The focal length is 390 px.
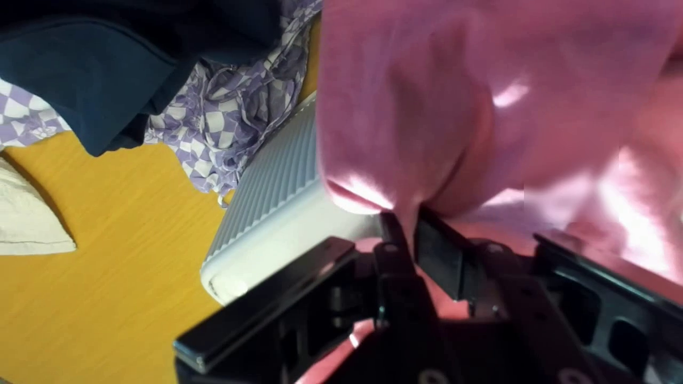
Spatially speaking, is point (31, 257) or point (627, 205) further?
point (31, 257)

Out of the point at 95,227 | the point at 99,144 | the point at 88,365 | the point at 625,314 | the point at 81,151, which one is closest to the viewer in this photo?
the point at 625,314

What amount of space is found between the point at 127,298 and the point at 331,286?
0.428 meters

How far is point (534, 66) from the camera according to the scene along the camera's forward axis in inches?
5.56

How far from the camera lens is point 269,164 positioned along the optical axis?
10.49 inches

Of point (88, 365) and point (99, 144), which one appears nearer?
point (99, 144)

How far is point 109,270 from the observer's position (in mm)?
433

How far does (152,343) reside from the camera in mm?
492

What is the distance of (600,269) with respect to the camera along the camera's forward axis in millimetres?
111

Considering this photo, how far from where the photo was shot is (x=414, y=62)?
149mm

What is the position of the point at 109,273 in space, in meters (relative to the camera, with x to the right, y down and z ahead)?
(-0.257, 0.091, 0.436)

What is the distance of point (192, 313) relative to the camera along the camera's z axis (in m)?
0.460

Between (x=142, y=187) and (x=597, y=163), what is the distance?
0.368 m

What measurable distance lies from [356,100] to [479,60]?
4.8 cm

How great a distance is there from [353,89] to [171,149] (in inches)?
9.95

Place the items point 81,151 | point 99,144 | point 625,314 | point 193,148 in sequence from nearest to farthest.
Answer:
point 625,314 < point 99,144 < point 193,148 < point 81,151

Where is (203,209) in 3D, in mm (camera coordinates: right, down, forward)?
(-135, 17, 385)

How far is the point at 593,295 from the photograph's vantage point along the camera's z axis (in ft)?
0.348

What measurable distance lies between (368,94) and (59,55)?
0.567 feet

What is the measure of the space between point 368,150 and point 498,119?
5.0 cm

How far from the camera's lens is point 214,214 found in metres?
0.387

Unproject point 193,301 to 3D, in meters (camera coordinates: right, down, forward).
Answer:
(-0.168, 0.126, 0.450)

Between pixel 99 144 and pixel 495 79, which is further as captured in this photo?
pixel 99 144
